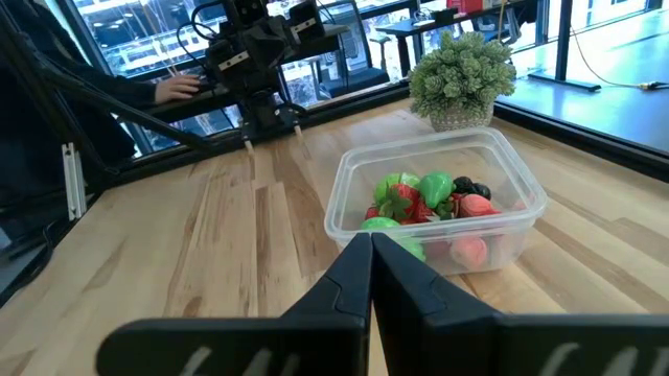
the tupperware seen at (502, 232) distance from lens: 24.2 cm.
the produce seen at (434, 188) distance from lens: 31.8 cm.
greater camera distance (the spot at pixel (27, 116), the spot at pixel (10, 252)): The spot at pixel (27, 116).
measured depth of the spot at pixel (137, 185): 61.9 cm.
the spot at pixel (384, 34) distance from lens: 248.1 cm.
